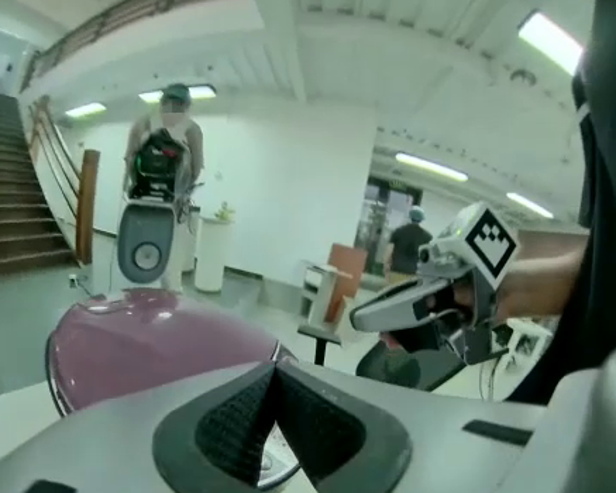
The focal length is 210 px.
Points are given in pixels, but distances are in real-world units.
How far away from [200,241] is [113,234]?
254.5 cm

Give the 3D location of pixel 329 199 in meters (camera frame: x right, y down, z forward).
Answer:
(0.271, -0.594, 2.680)

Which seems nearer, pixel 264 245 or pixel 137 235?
pixel 137 235

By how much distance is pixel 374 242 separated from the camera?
208.59 inches

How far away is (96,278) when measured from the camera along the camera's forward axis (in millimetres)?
1433

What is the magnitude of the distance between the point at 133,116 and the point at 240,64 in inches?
87.99

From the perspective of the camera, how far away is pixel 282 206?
2703 mm

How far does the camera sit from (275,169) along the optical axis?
265.2 centimetres

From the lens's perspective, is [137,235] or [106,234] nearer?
[137,235]

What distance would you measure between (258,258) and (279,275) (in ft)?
1.204

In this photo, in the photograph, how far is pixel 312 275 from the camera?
92.32 inches

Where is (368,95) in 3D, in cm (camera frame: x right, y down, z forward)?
(79.1, -184.2, 232.9)

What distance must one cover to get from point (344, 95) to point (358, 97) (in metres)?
0.178

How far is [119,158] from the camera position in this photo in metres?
2.651

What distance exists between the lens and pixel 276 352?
251 mm

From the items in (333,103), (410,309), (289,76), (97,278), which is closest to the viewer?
(410,309)

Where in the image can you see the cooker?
[154, 344]

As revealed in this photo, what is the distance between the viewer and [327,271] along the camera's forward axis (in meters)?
2.341
